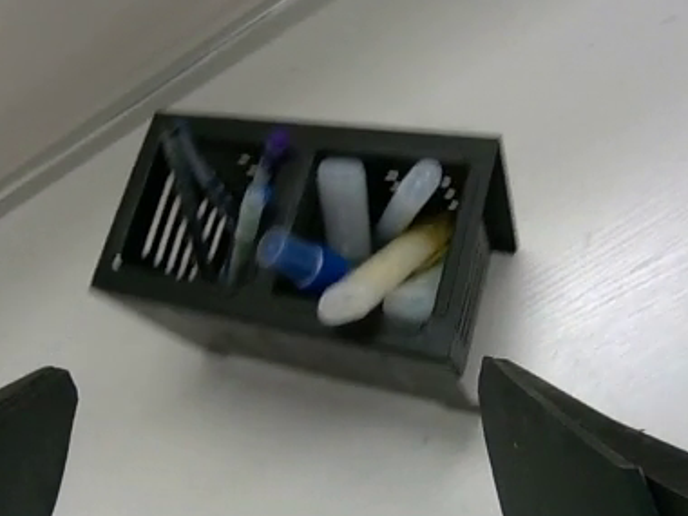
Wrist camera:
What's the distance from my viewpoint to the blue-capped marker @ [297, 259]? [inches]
12.7 inches.
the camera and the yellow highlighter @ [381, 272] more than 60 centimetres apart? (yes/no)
No.
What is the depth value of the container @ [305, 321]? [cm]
31.8 centimetres.
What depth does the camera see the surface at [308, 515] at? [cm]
41.6 centimetres.
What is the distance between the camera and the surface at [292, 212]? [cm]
34.0 centimetres.
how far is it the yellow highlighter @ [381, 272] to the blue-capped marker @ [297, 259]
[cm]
3.8 centimetres.
